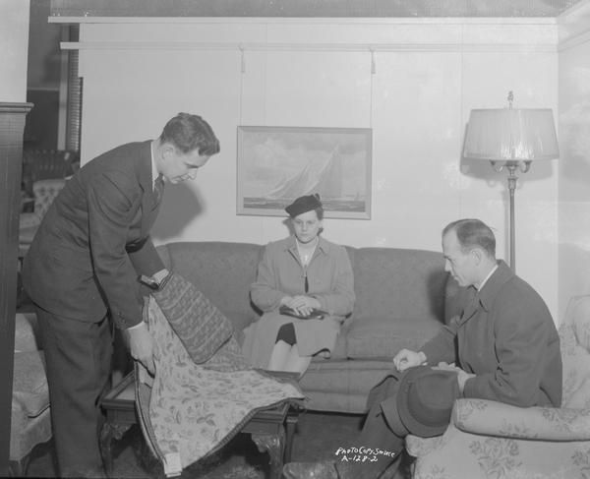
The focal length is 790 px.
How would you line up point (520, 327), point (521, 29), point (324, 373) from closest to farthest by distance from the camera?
point (520, 327)
point (324, 373)
point (521, 29)

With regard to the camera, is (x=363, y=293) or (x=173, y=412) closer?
(x=173, y=412)

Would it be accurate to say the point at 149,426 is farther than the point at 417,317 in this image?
No

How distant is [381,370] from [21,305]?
119 inches

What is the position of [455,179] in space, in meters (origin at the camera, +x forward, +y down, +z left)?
(4.42, -0.33, -0.89)

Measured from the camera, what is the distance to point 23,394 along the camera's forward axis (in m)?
2.82

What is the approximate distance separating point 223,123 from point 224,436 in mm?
2395

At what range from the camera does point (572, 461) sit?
2295 millimetres

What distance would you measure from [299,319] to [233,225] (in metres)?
1.04

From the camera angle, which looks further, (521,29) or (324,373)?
(521,29)

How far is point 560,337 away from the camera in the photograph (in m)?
2.71

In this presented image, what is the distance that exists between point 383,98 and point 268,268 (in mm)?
1203

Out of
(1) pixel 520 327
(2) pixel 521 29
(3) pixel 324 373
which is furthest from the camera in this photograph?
(2) pixel 521 29

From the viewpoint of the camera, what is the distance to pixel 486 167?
14.4ft

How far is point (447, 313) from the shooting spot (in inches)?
151

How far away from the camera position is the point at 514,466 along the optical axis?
2.31 metres

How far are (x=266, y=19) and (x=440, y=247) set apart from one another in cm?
161

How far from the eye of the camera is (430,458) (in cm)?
233

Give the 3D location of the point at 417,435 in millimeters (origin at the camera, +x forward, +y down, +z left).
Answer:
(2406, 593, -371)

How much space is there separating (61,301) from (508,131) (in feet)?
7.56

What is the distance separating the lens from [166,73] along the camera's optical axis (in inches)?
180

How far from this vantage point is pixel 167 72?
4.58 m

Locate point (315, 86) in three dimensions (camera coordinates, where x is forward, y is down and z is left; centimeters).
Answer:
(450, -87, -11)
